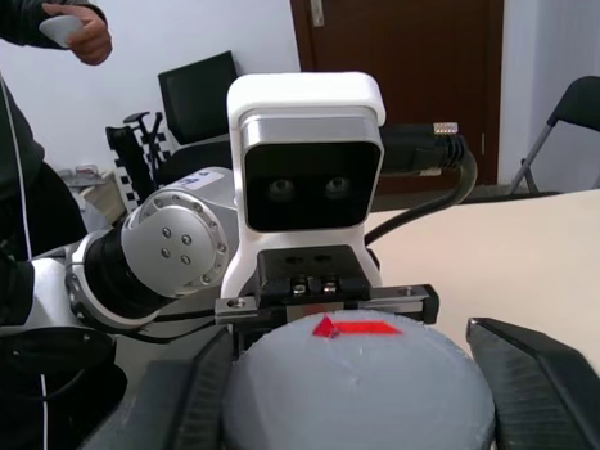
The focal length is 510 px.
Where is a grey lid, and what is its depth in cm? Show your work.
Location: (360, 435)
Endpoints: (224, 423), (492, 423)
Size in pixels = 492 - 224 = 268 px
True size: about 4.3 cm
Distance = focal length * true size / size in pixels = 510 * 4.3 / 268 = 8.2 cm
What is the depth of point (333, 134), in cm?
14.1
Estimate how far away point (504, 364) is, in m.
0.09
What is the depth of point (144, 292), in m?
0.29
